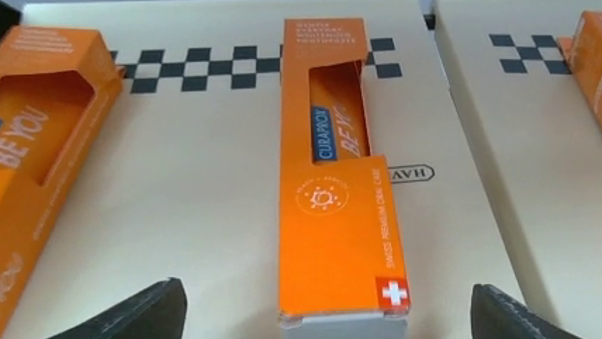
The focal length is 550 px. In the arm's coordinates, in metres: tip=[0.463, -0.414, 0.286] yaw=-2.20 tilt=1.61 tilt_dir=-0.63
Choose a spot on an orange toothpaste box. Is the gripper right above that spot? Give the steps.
Orange toothpaste box: pixel (342, 274)
Where the gripper would land: (326, 298)
Offset right in the picture ≈ 0.004 m
Offset up in the picture ≈ 0.006 m
Picture right, in the arm's axes = (cos(yaw), sin(yaw)) = (cos(-2.20), sin(-2.20)) = (-0.589, -0.808)
Picture up, in the arm's axes = (-sin(yaw), cos(yaw)) = (0.808, -0.589)
Move = offset right × picture right + offset up × picture up = 0.004 × (-0.589, -0.808) + 0.006 × (0.808, -0.589) = (0.002, -0.007) m
Target = tip + move = (0.463, -0.414) + (0.002, -0.007) = (0.465, -0.421) m
Length of the move = √(0.002² + (-0.007)²) = 0.007 m
Lined up (within 0.02 m)? 0.007 < 0.02, so yes
